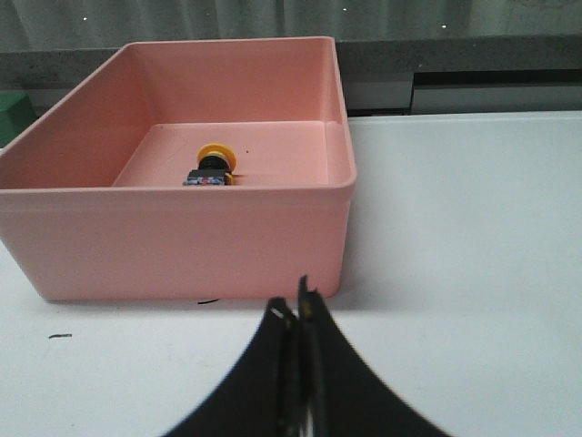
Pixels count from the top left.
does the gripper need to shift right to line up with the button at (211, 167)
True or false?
False
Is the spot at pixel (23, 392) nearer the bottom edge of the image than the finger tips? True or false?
True
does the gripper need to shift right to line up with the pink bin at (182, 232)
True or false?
False
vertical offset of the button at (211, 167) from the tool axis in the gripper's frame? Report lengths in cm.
Down 4.2 cm
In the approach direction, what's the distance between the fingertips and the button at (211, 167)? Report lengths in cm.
~31.0 cm
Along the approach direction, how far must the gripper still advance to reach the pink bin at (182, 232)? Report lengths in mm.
~161 mm
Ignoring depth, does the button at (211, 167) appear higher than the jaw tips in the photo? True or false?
True
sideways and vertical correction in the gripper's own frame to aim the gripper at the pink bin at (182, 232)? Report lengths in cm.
Left 7.1 cm / down 4.3 cm
